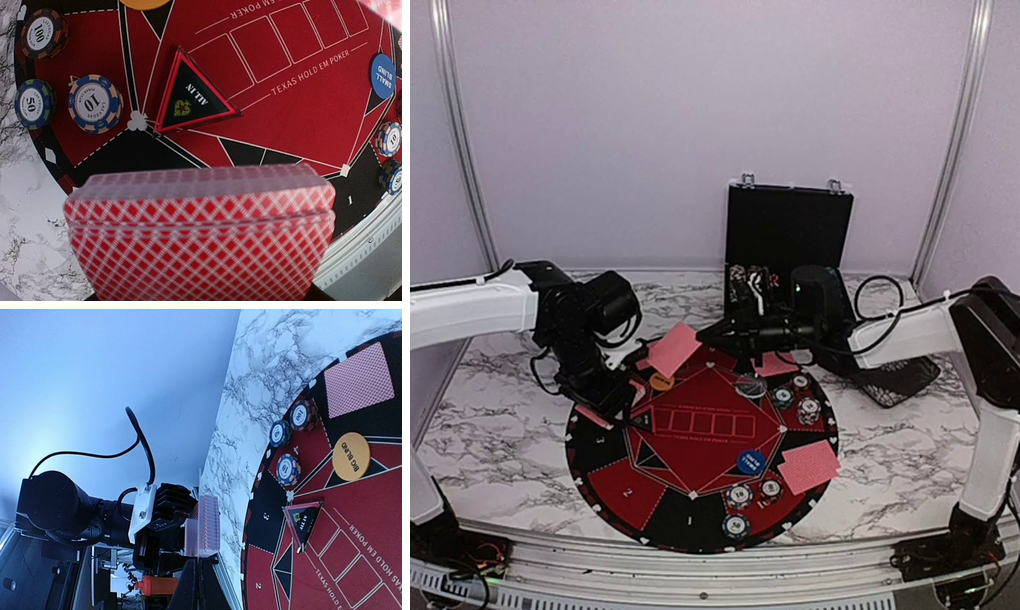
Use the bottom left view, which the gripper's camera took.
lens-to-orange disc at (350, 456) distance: 17.9 centimeters.
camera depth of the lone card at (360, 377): 17.0 centimeters.
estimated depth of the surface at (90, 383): 56.5 centimeters.
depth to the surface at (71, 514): 16.5 centimeters.
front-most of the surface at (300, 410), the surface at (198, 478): The surface at (300, 410).
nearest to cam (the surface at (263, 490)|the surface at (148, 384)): The surface at (263, 490).
